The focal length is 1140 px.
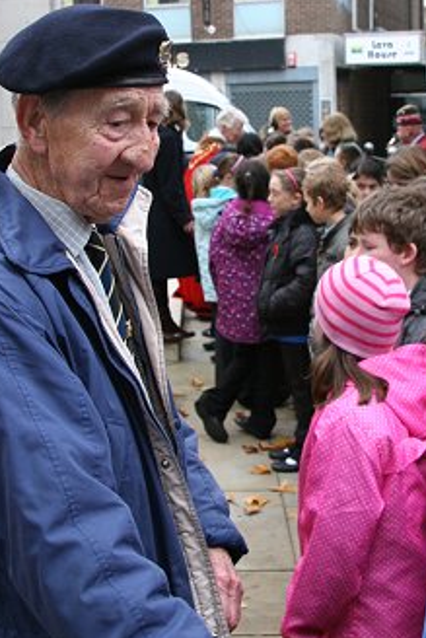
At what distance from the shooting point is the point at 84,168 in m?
2.00

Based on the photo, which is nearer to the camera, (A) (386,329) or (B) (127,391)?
(B) (127,391)

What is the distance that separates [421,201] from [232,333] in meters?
3.34

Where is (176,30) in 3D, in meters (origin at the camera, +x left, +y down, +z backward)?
(1.07, -8.34, -32.71)

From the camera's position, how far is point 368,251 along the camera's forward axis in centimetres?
424

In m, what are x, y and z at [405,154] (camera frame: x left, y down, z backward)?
(-1.20, -1.03, -7.04)

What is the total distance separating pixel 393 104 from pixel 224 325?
3190cm

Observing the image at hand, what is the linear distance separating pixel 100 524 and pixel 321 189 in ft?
15.8

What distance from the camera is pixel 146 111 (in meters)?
2.02

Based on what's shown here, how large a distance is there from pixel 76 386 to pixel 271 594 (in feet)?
11.6

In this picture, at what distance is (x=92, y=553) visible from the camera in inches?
66.9

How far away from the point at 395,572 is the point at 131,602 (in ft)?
4.83

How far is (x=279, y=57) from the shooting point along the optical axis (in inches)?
1242

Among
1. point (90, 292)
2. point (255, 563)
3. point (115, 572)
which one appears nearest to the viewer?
point (115, 572)

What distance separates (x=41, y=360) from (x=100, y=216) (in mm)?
388

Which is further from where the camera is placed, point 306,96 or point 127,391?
point 306,96

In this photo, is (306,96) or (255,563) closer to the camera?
(255,563)

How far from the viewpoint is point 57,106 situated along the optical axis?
77.5 inches

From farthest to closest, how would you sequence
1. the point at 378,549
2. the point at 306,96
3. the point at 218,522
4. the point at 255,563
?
1. the point at 306,96
2. the point at 255,563
3. the point at 378,549
4. the point at 218,522

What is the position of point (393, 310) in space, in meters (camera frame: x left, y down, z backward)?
(-0.51, -0.02, -3.18)

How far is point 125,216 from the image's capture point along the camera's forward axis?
7.71ft

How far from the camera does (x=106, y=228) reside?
90.9 inches

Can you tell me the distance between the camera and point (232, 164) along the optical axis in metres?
9.68
